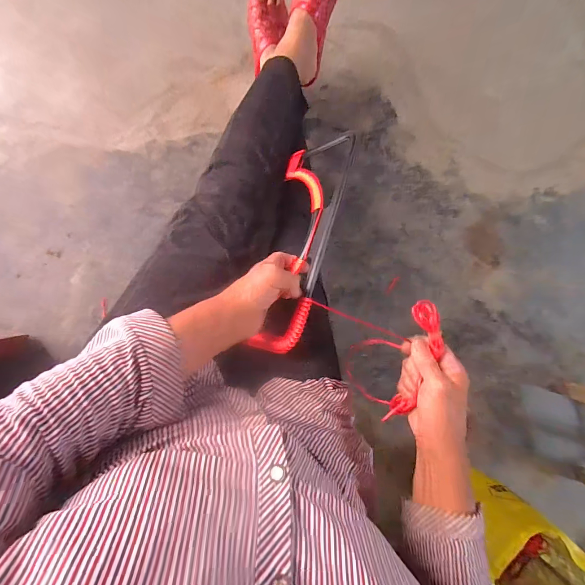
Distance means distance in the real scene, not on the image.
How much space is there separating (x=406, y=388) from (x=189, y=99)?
775mm

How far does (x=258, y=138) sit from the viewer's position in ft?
1.642

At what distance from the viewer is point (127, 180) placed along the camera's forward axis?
73.4 cm

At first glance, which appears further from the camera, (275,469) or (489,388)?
(489,388)

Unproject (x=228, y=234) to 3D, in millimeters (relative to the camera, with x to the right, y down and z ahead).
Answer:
(-87, -78, 430)

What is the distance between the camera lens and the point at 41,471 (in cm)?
23.6

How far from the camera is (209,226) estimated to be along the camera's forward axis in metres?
0.422

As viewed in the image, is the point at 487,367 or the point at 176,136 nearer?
the point at 176,136

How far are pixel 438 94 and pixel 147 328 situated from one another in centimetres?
116.0

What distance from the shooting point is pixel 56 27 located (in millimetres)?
682

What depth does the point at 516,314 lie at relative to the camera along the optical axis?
879 mm

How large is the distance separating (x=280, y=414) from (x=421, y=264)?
634 mm

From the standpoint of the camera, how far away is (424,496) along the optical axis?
0.365 metres

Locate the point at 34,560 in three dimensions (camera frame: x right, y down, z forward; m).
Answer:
(-0.147, 0.152, 0.181)

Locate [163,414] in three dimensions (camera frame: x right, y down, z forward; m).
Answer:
(-0.122, 0.115, 0.300)

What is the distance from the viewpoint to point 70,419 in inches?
9.85

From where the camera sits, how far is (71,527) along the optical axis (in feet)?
0.686

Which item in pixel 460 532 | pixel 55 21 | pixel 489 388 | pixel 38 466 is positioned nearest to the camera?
pixel 38 466

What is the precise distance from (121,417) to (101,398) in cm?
2.8

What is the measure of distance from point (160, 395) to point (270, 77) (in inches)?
21.48

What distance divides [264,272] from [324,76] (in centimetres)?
72.6

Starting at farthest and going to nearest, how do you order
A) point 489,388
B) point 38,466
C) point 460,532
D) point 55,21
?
point 489,388 → point 55,21 → point 460,532 → point 38,466

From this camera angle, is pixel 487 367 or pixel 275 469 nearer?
pixel 275 469
